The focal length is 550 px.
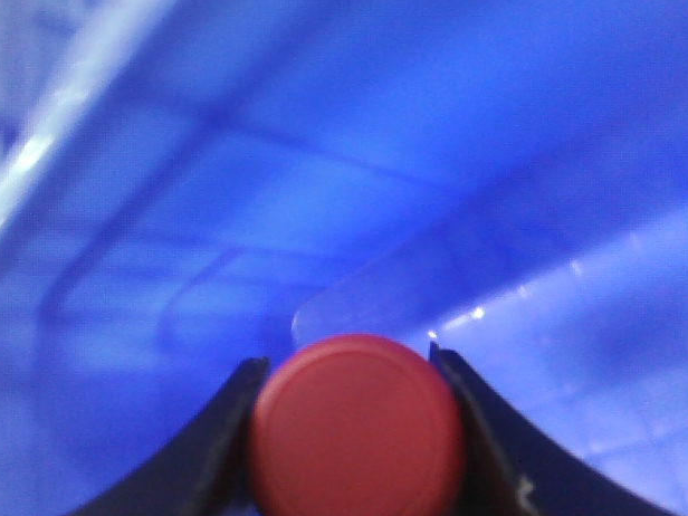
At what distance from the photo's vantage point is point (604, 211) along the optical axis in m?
0.196

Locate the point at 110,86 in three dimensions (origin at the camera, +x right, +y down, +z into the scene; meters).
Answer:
(-0.055, -0.041, 0.130)

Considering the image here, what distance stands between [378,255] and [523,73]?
0.118 metres

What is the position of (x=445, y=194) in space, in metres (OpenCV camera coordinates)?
(0.042, -0.026, 0.226)

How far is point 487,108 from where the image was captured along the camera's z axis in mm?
178

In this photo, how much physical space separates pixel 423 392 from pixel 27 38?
37.8 cm

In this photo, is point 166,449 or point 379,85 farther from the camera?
point 379,85

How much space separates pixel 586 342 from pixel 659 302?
0.090 feet

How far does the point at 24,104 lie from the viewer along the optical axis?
32.5cm

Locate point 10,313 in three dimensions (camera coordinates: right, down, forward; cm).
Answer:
(-12.7, 2.1, 21.0)

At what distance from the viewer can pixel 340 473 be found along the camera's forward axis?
87 mm

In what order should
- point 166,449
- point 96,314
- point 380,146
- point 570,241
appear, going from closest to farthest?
1. point 166,449
2. point 380,146
3. point 570,241
4. point 96,314

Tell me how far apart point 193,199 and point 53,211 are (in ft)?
0.136

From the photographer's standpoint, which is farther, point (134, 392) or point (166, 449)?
point (134, 392)

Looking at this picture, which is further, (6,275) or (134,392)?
(134,392)

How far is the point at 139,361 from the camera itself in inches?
9.52

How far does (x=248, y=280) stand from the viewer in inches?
9.84

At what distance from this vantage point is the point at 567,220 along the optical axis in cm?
20.5

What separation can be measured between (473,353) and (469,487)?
146 mm

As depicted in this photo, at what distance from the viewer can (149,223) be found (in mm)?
187

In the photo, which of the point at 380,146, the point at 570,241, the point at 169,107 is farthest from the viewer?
the point at 570,241

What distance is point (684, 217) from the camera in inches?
7.03

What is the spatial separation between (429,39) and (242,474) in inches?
4.41
